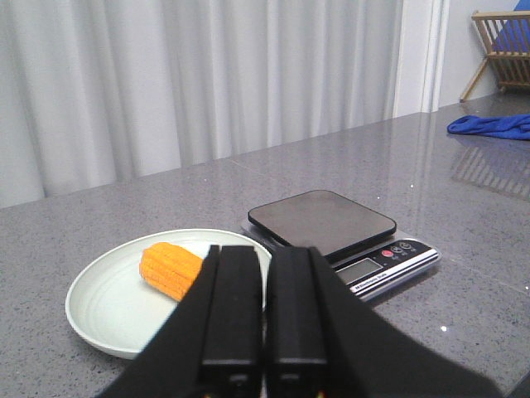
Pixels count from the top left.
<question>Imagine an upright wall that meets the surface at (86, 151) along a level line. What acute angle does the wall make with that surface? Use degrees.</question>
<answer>3</answer>
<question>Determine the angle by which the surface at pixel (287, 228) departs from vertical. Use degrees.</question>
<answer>85</answer>
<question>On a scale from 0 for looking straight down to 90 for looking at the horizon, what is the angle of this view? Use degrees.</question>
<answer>67</answer>
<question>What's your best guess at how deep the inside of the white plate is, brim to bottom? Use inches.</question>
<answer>0.9</answer>
